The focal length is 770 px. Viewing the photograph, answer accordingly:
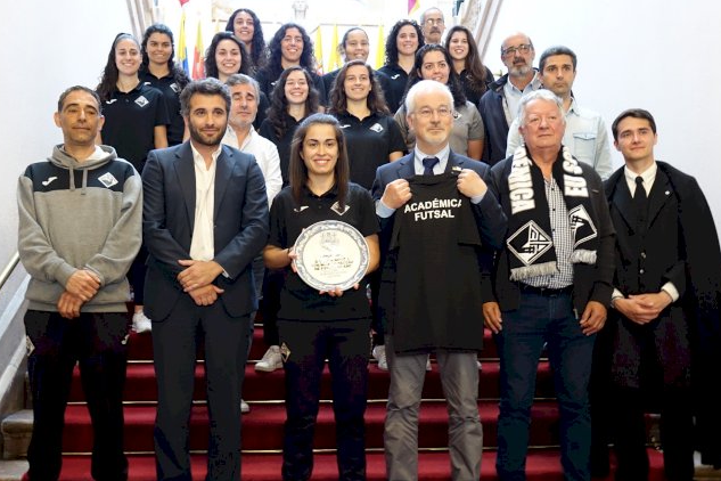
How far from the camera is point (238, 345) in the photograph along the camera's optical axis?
335 centimetres

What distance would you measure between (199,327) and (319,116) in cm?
110

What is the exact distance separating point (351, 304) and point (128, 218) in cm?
104

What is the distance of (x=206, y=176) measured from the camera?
350 cm

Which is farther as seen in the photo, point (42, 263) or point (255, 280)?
point (255, 280)

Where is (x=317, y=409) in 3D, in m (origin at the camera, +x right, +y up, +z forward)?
(-0.19, -0.74, 3.36)

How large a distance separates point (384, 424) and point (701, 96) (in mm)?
2674

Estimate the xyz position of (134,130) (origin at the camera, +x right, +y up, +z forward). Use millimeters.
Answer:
(-1436, 699, 4892)

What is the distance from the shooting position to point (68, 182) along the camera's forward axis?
3346mm

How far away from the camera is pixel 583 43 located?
21.5 ft

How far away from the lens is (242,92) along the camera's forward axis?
4.50m

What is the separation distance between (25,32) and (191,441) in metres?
2.73

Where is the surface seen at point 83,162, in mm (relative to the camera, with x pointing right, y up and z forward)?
(-1223, 345, 3389)

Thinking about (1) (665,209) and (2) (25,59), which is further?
(2) (25,59)

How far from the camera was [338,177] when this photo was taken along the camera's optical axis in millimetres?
3509

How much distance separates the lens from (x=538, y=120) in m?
3.59

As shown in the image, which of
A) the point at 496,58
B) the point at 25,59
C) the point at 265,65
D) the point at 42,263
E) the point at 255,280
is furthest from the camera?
the point at 496,58

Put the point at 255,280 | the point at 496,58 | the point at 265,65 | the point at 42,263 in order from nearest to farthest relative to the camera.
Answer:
the point at 42,263
the point at 255,280
the point at 265,65
the point at 496,58

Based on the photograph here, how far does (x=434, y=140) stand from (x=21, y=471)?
2.50m

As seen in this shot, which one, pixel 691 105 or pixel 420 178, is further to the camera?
pixel 691 105

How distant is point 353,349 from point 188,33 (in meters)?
10.7

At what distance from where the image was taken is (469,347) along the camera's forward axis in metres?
3.34

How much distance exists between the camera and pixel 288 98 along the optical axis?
4.92 m
